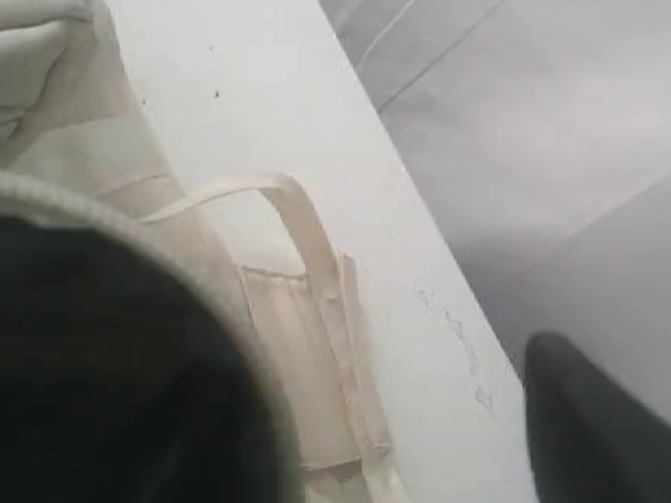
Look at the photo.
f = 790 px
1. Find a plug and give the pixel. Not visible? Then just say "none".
none
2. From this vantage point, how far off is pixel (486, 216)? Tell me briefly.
Close to 0.580 m.
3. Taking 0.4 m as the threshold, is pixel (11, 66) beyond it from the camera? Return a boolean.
false
